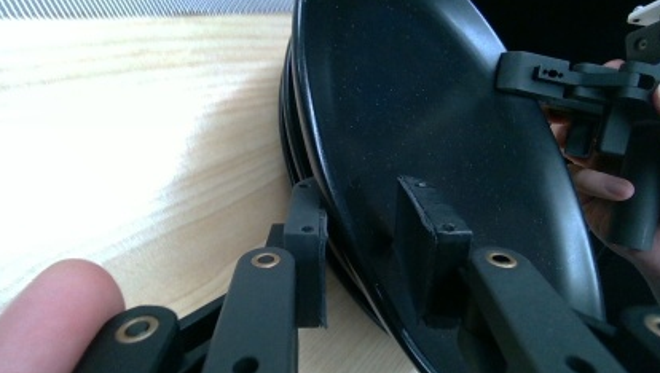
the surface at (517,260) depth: 69 mm.
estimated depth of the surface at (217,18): 178 mm.
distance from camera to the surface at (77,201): 113 mm.
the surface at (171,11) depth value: 162 mm.
